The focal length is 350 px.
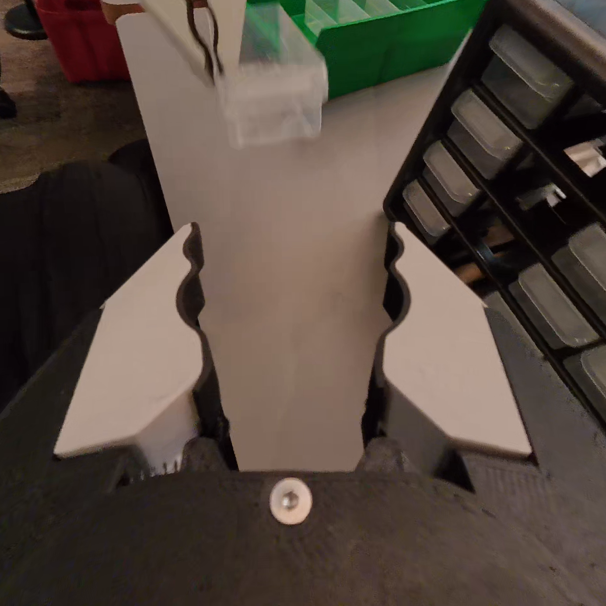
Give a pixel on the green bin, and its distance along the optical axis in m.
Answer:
(397, 37), 0.385 m

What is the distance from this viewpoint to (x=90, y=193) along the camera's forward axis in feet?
1.11

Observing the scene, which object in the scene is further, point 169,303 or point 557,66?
point 557,66

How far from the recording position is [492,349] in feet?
0.27

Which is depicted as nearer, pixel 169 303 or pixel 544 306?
pixel 169 303

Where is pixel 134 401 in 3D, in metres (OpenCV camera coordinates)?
(-0.032, 0.018, 0.069)

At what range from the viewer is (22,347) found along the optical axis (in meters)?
0.28

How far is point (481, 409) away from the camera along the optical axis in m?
0.07

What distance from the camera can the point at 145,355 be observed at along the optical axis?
0.08 meters

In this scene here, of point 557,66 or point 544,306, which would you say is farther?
point 544,306

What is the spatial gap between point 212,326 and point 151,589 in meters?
0.27

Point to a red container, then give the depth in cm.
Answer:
(75,28), 106.0 cm

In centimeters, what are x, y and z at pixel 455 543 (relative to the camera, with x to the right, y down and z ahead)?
(2.0, 3.0, 5.1)

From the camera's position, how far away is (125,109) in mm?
1240

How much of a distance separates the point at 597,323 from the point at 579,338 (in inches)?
0.57

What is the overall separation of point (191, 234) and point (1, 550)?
8.6cm

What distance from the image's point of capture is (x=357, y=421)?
29.3 cm

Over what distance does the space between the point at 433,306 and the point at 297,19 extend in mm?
579

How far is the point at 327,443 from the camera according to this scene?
11.18 inches

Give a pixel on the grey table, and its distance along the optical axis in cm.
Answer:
(284, 201), 36.2 cm
